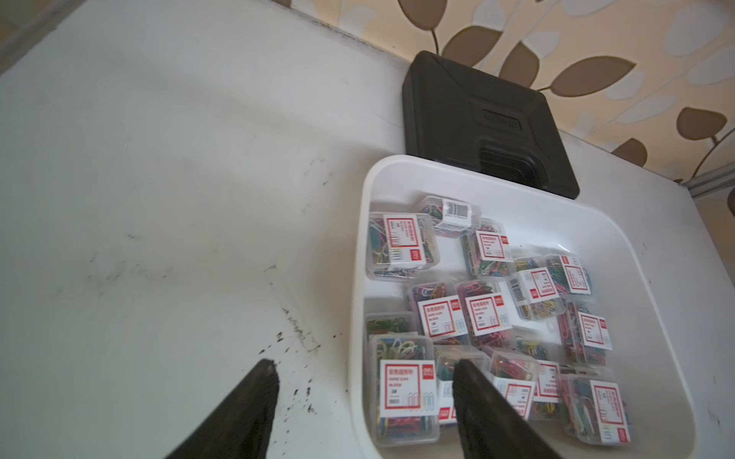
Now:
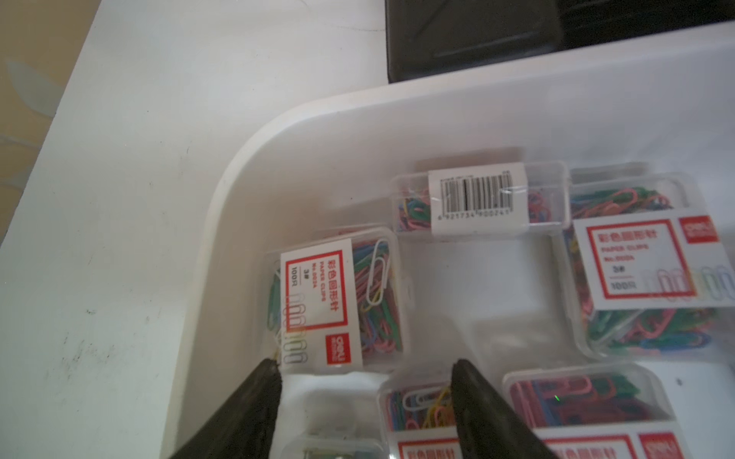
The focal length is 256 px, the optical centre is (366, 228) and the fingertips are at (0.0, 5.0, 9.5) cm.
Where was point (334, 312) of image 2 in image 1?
[412, 241]
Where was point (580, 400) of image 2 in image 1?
[476, 290]
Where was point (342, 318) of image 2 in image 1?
[416, 243]
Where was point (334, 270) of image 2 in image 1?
[410, 225]
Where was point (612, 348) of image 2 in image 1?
[484, 275]
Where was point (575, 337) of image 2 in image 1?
[474, 271]
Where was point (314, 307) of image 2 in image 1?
[403, 238]
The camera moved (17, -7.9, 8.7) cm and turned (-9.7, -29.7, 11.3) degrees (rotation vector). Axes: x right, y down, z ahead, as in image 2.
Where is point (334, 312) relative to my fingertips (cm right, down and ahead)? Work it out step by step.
In image 1: (412, 241)
Lens distortion: small
Without the rotation = (412, 241) rotated by (9.7, 29.7, -11.3) degrees = (578, 166)
Parallax in x = 578 − 334 = 244 px
Pixels from centre = 578 − 366 = 212 px
Depth = (focal length × move right − pixels from centre × move ahead) ÷ parallax = (256 × 17 − 212 × 8.7) ÷ 244 = (4352 − 1844.4) ÷ 244 = 2507.6 ÷ 244 = 10.3 cm
Right of the camera ≈ -1.3 cm
Down from the camera ≈ 3.1 cm
From the fingertips = (right, down, depth) − fingertips = (-1.3, 3.1, 10.3) − (0.0, 5.0, 9.5) = (-1.3, -1.9, 0.8) cm
Between the fingers? no
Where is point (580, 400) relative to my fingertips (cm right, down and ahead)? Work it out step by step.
In image 1: (476, 290)
Lens distortion: small
Without the rotation = (476, 290) rotated by (9.7, 29.7, -11.3) degrees = (710, 214)
Parallax in y = 214 − 400 = -186 px
Pixels from centre = 214 − 228 = -14 px
Depth = (focal length × move down − pixels from centre × move ahead) ÷ parallax = (256 × (-7.9) − (-14) × 8.7) ÷ (-186) = (-2022.4 − (-121.8)) ÷ (-186) = -1900.6 ÷ (-186) = 10.2 cm
Right of the camera ≈ 8.5 cm
Down from the camera ≈ 6.4 cm
From the fingertips = (right, down, depth) − fingertips = (8.5, 6.4, 10.2) − (0.0, 5.0, 9.5) = (8.5, 1.4, 0.7) cm
Between the fingers? no
